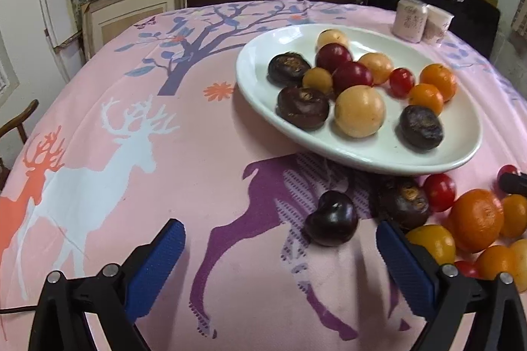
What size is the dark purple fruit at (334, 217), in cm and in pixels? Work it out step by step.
True span ≈ 3.1 cm
Edge pixels: (318, 243), (348, 197)
Span in pixels = √((348 − 318)² + (243 − 197)²) = 55 px
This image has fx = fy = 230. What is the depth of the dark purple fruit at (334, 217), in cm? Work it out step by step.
Depth = focal length × true span / span in pixels = 230 × 3.1 / 55 = 13.0 cm
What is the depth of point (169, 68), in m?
0.265
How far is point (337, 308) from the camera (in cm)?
10.7
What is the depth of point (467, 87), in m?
0.275
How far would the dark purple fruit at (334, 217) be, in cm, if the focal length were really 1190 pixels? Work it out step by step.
Depth = focal length × true span / span in pixels = 1190 × 3.1 / 55 = 67.1 cm
